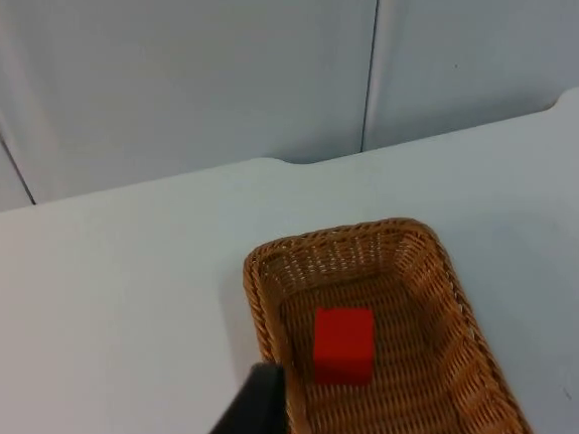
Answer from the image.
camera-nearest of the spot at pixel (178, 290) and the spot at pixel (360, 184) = The spot at pixel (178, 290)
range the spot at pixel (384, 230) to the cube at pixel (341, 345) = 136mm
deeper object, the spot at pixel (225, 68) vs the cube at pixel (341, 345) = The spot at pixel (225, 68)
